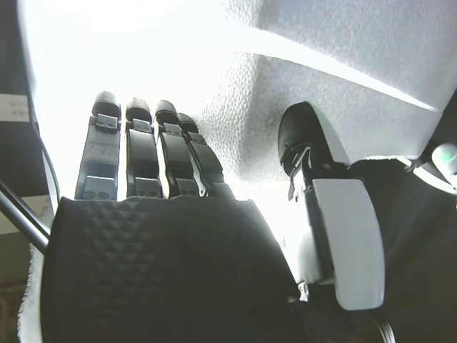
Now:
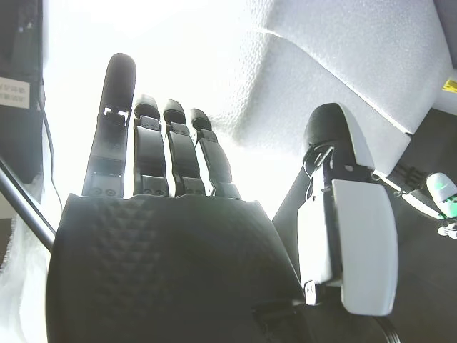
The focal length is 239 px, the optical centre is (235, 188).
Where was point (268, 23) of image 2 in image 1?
[260, 22]
